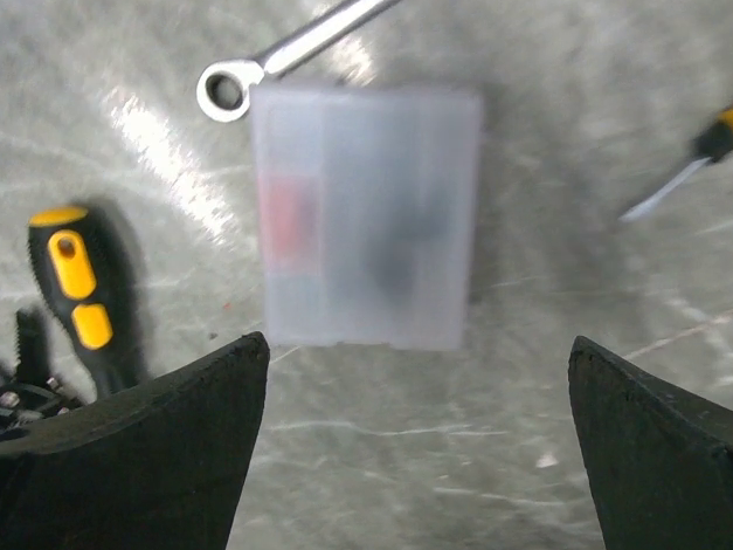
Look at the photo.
Give a pixel on a small translucent case, and its distance along the optical axis in millimetres.
Answer: (365,214), 197 mm
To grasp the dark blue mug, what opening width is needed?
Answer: This image doesn't seem to have a dark blue mug in it.
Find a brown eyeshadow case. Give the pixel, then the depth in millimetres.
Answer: I can't spot any brown eyeshadow case.
